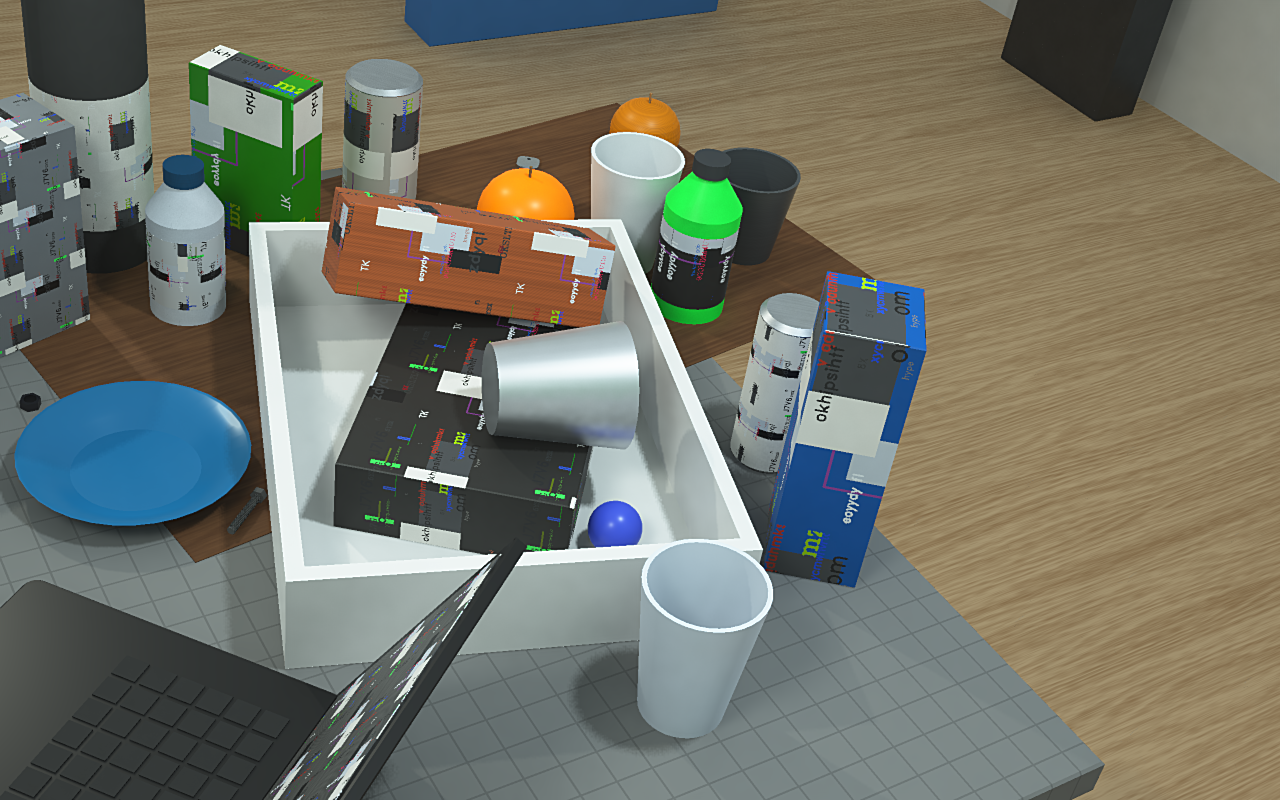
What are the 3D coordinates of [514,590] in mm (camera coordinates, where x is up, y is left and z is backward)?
(-119, 78, -1007)

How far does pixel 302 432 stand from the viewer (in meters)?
1.179

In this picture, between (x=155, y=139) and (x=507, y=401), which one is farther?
(x=155, y=139)

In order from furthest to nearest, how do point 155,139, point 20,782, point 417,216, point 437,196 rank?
point 155,139 > point 437,196 > point 417,216 > point 20,782

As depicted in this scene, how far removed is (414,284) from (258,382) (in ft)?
0.466

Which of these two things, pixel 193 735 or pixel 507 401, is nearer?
pixel 193 735

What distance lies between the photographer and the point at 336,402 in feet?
3.976

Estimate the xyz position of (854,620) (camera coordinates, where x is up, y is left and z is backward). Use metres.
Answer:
(-0.151, -0.147, -1.108)

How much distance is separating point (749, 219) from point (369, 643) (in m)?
0.576

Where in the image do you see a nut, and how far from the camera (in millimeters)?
[30,402], 1169 millimeters

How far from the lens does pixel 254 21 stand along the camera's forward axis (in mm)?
3764

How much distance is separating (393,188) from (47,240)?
32.7 cm

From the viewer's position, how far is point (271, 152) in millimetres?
1283

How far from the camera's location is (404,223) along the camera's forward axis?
1164 millimetres

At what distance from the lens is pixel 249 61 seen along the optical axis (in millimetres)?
1285

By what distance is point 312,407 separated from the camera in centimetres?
120.3

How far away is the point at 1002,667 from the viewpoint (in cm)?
109.2

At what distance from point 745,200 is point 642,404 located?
0.805 feet
